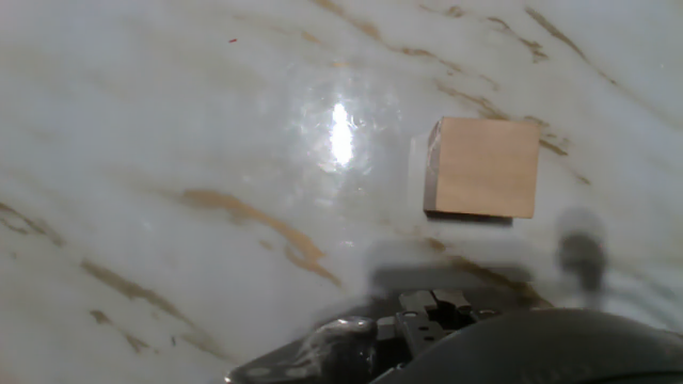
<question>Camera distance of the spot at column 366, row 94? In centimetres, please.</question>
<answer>29.6 centimetres</answer>
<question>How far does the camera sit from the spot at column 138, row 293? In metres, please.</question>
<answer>0.294 metres</answer>
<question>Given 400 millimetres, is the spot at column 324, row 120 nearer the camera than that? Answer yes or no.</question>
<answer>yes</answer>
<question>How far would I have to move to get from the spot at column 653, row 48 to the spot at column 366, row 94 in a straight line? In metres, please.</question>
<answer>0.178 metres</answer>
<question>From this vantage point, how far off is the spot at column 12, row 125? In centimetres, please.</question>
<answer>29.7 centimetres</answer>
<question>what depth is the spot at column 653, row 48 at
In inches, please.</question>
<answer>11.7 inches</answer>
